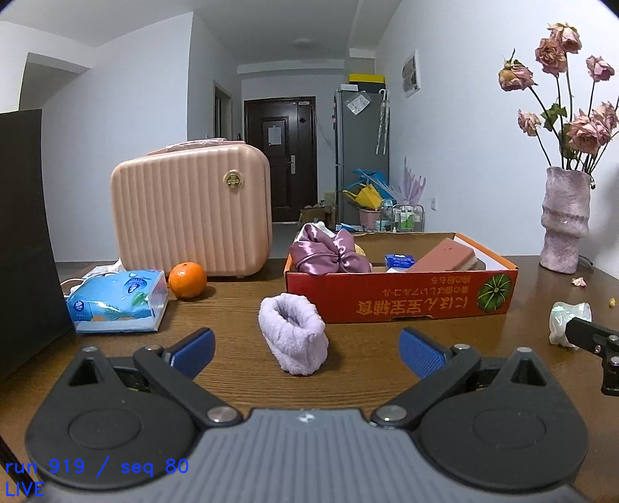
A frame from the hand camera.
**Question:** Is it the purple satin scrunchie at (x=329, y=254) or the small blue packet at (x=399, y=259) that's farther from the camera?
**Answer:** small blue packet

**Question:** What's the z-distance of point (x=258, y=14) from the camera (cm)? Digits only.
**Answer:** 227.8

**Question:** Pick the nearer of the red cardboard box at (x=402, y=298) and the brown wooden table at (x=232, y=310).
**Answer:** red cardboard box

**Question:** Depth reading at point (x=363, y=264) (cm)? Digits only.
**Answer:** 37.5

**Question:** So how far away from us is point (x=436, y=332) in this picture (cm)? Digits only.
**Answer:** 33.2

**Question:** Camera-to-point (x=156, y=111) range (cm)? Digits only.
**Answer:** 229.0

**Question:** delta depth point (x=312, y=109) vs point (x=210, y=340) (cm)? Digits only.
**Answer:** 420.3

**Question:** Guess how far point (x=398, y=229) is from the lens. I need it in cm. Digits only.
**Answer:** 199.7

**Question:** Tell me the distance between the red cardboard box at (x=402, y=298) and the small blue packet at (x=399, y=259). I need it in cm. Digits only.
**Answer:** 18.3

